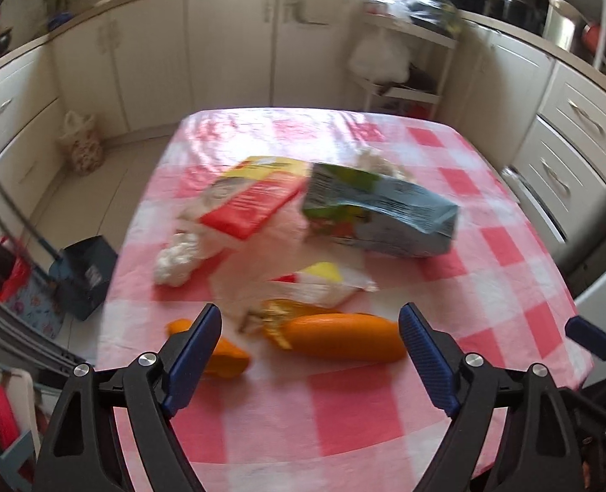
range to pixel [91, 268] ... 610 mm
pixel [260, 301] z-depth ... 179 mm
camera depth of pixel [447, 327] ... 176 mm
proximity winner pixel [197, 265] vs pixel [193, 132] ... Pixel [197, 265]
